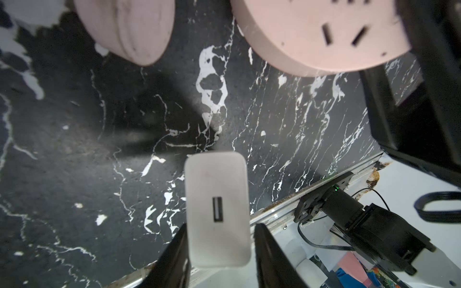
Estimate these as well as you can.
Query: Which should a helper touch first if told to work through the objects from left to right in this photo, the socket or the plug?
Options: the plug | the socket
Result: the plug
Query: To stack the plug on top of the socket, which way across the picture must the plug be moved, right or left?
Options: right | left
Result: right
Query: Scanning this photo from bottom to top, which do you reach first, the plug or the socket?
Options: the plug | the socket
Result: the plug
